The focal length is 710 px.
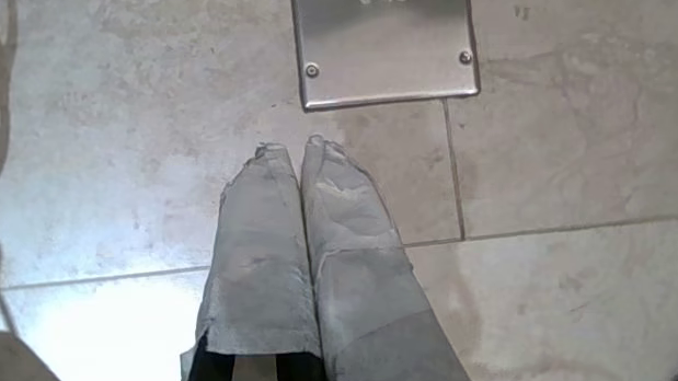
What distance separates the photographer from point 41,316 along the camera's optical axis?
1.914ft

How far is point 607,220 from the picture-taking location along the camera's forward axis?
664 millimetres

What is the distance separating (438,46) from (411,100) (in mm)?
55

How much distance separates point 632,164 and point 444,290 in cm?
20.4

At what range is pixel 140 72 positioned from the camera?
61.4 centimetres

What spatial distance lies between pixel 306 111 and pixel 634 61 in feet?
0.987

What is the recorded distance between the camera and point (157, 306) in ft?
1.969

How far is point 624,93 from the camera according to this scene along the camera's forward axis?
2.213 feet

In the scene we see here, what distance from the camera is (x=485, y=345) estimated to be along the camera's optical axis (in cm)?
64.1

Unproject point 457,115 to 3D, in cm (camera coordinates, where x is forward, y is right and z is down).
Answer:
(65.0, 10.2, -6.7)

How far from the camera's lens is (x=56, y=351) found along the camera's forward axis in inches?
22.96

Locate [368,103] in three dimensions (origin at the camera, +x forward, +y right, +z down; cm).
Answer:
(64.0, 2.3, -7.8)

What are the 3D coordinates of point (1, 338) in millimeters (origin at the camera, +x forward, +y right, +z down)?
(576, -292, 129)

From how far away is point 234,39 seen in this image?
62.9 centimetres

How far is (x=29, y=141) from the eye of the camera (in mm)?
593

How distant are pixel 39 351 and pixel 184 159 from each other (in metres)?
0.210

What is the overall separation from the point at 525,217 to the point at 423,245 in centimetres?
9.5

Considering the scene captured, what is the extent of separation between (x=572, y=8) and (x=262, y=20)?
0.922ft
